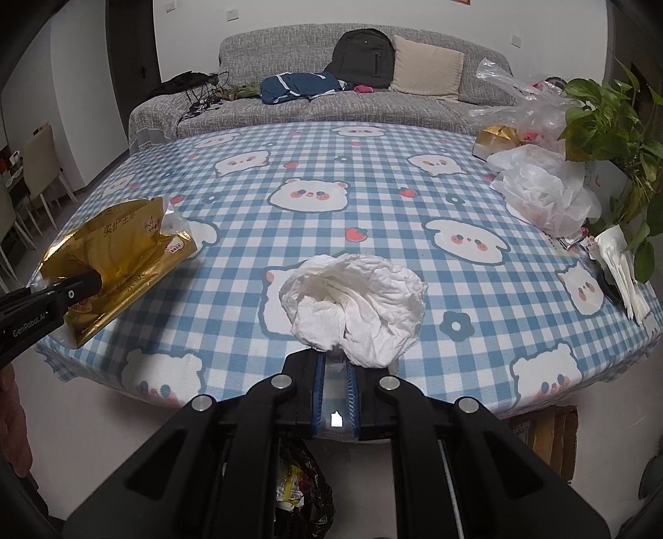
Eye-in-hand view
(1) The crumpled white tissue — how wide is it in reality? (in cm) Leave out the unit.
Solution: 4.1
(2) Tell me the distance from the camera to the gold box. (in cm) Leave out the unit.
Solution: 38.3
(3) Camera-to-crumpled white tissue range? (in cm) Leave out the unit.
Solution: 10.3
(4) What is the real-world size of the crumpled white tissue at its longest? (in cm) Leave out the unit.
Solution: 6.0
